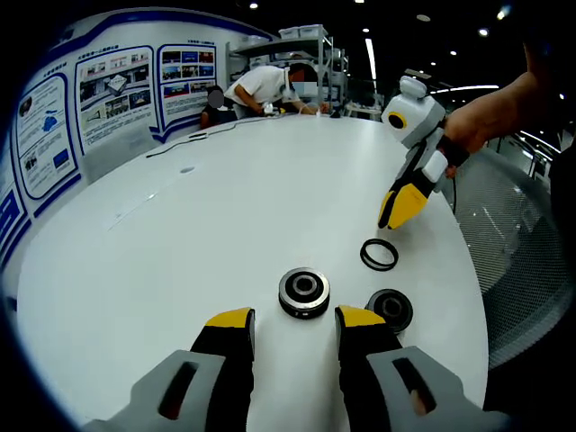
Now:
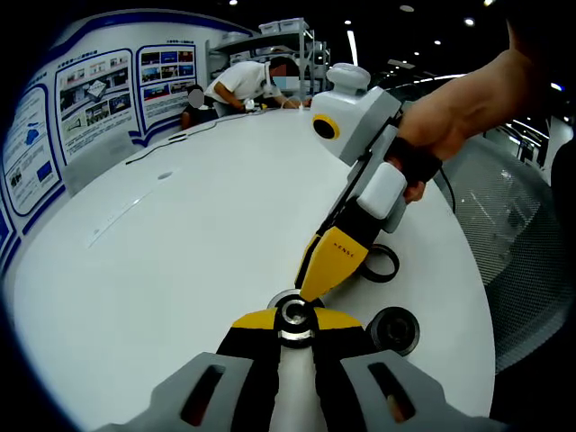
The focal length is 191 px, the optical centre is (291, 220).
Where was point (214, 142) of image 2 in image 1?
[234, 142]
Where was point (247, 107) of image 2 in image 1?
[266, 111]
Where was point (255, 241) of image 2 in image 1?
[271, 229]
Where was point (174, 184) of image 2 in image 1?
[196, 177]
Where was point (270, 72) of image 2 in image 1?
[289, 77]
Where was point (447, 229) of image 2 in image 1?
[448, 231]
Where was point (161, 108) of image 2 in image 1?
[181, 106]
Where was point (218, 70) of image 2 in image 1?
[237, 73]
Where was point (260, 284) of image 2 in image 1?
[274, 264]
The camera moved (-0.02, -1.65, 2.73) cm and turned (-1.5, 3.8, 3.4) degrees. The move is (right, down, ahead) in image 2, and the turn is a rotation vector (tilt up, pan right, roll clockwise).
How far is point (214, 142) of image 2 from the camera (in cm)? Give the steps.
Same point in image 1: (234, 142)
Lens distortion: too large to triangulate
Estimated depth ≈ 56.6 cm
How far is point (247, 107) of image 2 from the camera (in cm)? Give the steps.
Same point in image 1: (266, 111)
Lens distortion: too large to triangulate
Estimated depth ≈ 129.7 cm
